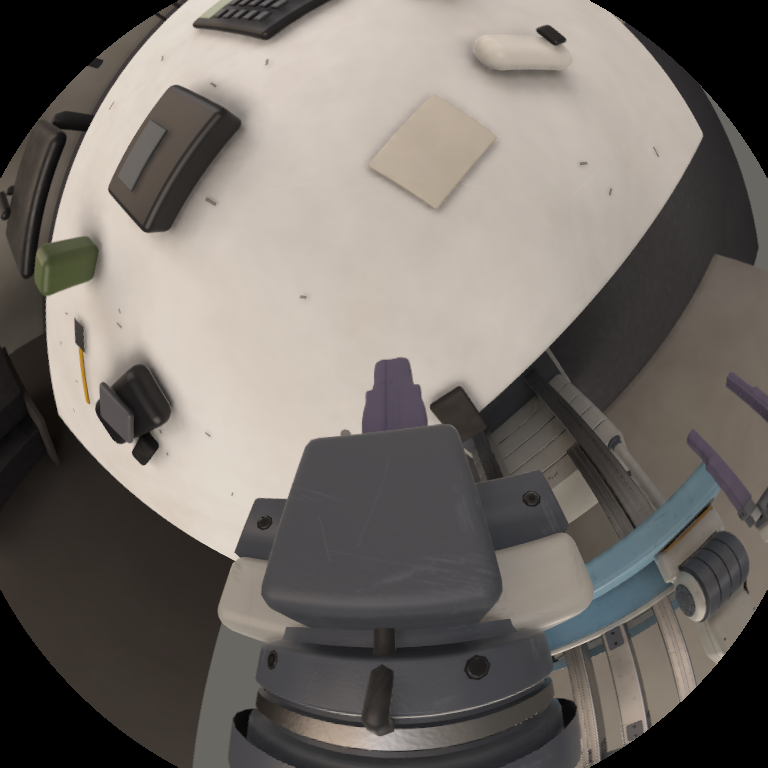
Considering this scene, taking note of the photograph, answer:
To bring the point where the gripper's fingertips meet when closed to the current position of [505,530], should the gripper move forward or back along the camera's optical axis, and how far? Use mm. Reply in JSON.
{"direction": "back", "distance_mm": 122}

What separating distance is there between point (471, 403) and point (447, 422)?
0.139 feet

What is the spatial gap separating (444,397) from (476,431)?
3.04 inches

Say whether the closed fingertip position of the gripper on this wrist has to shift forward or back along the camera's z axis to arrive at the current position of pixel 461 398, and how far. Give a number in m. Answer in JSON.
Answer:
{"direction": "forward", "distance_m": 0.164}

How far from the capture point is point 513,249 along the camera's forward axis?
9.98 inches

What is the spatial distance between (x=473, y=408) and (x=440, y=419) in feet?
0.16

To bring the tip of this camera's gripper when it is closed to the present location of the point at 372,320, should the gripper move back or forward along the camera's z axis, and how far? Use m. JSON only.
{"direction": "forward", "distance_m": 0.132}

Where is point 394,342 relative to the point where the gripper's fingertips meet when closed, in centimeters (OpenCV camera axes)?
(0.7, -4.1, 14.5)

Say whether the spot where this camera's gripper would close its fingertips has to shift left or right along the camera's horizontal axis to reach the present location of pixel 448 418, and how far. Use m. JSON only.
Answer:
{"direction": "right", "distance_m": 0.082}

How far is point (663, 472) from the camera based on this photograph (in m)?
0.72

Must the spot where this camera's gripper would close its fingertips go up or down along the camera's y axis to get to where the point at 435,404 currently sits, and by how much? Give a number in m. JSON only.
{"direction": "down", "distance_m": 0.036}

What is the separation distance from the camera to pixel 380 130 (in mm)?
191

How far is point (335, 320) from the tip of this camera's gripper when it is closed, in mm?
161

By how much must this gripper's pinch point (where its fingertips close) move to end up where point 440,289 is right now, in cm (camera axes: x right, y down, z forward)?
(5.8, -9.9, 11.3)

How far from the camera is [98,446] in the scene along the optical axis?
459 millimetres

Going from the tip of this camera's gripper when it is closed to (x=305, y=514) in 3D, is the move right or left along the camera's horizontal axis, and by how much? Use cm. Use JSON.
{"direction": "left", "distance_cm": 1.8}

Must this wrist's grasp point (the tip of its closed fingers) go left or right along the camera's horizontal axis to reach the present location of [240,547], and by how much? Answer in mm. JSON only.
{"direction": "left", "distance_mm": 42}

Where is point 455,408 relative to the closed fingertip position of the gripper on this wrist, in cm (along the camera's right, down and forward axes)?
(8.9, 4.1, 17.2)

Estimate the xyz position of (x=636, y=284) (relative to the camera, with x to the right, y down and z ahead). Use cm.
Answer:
(136.5, -53.8, 87.3)

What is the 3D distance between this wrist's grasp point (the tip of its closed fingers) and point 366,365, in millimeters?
162
